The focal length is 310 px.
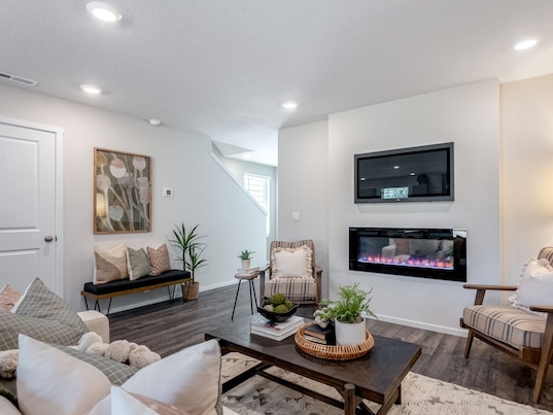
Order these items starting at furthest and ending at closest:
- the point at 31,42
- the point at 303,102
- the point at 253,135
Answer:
the point at 253,135 > the point at 303,102 > the point at 31,42

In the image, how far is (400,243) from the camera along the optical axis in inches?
132

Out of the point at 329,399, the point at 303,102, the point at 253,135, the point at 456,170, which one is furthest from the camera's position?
the point at 253,135

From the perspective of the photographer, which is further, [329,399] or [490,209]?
[490,209]

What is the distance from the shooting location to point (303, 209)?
14.3ft

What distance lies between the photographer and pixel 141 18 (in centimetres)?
218

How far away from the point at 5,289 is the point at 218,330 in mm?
1161

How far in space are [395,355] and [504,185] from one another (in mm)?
2316

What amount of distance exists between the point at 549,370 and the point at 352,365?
185 centimetres

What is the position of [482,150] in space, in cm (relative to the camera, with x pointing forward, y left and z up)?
(293, -198, 54)

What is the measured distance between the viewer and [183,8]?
208cm

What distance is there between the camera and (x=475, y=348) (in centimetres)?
263

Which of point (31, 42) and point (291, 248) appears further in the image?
point (291, 248)

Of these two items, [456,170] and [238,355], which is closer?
[238,355]

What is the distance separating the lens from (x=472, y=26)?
2.15 meters

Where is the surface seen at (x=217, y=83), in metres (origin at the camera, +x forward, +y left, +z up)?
(3.18, 0.57, 1.21)

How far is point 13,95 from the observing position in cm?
335

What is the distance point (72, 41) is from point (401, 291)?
371cm

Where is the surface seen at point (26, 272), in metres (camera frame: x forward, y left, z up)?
(3.34, 2.57, -0.68)

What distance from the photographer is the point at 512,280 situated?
2890 millimetres

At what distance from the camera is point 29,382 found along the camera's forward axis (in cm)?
69

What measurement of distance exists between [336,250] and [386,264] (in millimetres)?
653

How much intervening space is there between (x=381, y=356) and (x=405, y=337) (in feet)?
5.07
